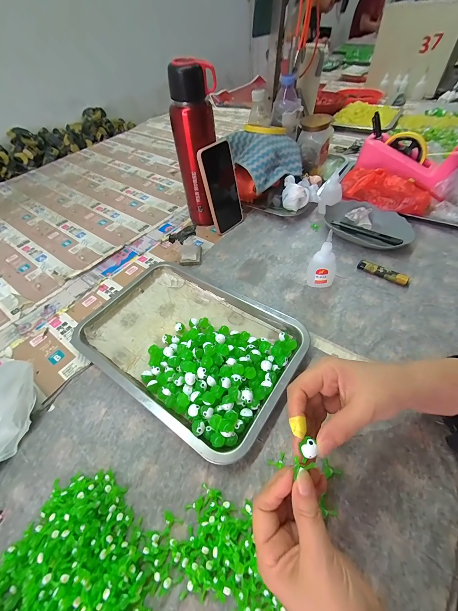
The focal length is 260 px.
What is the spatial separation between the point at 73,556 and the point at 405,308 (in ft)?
1.615

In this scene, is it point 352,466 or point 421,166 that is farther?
point 421,166

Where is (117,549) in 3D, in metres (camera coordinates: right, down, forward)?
(-0.103, 0.225, 0.237)

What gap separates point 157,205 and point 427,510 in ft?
2.300

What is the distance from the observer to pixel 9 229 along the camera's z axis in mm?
613

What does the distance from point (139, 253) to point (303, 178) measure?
0.409 meters

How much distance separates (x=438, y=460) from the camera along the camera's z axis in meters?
0.270

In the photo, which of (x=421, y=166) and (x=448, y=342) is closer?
(x=448, y=342)

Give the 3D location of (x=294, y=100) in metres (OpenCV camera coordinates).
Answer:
(0.162, -0.503, 0.633)

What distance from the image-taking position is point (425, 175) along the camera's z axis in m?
0.529

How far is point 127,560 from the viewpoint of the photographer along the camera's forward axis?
0.229 meters

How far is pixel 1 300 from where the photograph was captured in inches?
18.30

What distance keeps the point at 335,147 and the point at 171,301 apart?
72.1 cm

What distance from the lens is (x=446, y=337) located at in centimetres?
35.6

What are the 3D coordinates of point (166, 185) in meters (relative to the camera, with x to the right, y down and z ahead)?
(-0.173, -0.331, 0.711)

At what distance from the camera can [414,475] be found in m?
0.264

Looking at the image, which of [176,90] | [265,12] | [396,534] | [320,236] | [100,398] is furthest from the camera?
[265,12]

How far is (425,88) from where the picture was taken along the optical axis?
1.024 metres

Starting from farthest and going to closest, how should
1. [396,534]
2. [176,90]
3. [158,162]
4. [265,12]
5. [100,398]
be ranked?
[158,162], [265,12], [176,90], [100,398], [396,534]

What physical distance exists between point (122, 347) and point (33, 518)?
202 mm

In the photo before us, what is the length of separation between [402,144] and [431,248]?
0.819 ft

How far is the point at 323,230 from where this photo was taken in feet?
1.727

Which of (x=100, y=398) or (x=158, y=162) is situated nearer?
(x=100, y=398)
